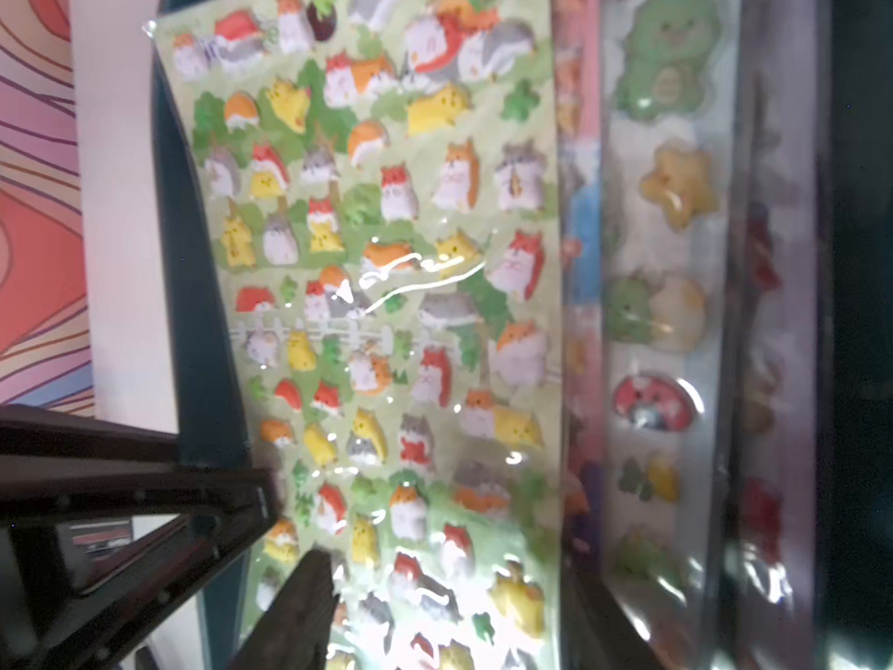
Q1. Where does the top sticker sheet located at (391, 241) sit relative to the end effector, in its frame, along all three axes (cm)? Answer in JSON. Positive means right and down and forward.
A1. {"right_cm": -1.2, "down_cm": -4.8, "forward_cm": 4.4}

